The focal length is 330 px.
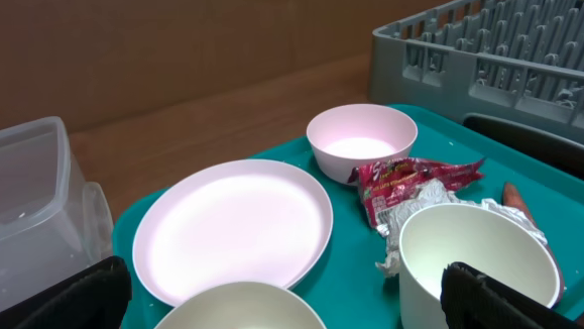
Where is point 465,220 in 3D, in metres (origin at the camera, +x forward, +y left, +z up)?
(0.210, -0.111, -0.036)

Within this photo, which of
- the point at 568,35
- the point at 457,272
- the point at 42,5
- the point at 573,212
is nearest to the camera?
the point at 457,272

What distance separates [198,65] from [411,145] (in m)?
0.409

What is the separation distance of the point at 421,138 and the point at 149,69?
44.3 centimetres

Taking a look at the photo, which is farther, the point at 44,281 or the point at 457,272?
the point at 44,281

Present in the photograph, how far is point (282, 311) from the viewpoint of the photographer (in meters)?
0.220

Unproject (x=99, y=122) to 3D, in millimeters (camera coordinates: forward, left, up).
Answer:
(552, 330, 72)

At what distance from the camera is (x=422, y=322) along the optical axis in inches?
7.54

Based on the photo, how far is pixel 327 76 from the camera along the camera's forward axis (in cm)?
62.7

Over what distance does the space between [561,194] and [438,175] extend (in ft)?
0.397

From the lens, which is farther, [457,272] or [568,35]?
[568,35]

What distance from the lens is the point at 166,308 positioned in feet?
0.869

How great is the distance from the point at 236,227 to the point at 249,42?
396mm

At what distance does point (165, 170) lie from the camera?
42.7 centimetres

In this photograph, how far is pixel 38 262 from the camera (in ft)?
0.770

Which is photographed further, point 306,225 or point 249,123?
point 249,123

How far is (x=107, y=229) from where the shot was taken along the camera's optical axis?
33.6 centimetres

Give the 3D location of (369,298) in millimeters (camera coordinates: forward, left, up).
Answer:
(255, -60, -103)

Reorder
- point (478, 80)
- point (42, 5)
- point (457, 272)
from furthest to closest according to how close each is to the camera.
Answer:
point (42, 5) > point (478, 80) > point (457, 272)

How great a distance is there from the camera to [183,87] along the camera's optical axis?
584 millimetres

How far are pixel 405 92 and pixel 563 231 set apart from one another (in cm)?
25.4

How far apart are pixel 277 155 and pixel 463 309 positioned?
0.334m

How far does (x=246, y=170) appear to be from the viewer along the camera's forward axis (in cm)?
37.9
